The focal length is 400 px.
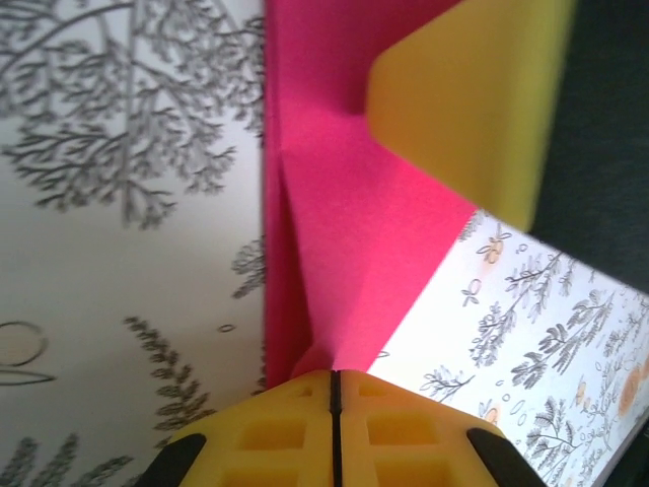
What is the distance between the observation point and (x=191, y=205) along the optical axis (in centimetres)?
7.0

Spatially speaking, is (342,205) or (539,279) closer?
(342,205)

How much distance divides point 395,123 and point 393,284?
0.150 ft

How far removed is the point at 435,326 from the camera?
123mm

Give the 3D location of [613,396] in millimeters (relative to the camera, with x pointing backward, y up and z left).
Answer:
(-263, -102, -192)

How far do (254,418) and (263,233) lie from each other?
3.4 centimetres

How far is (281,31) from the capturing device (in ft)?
0.238

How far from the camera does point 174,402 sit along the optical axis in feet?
0.248

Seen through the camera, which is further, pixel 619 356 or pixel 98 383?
pixel 619 356

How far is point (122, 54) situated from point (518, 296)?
149 mm

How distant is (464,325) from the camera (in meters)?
0.133

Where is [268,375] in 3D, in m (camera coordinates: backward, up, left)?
(-0.087, -0.029, 0.013)

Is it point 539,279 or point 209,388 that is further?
point 539,279

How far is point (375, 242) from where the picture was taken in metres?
0.097

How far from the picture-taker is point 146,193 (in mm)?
65

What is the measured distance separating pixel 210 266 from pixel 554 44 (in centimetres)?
6.4

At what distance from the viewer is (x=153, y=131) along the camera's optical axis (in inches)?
2.51

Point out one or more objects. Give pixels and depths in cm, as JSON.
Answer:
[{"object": "pink paper", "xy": [345, 233], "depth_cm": 9.1}]
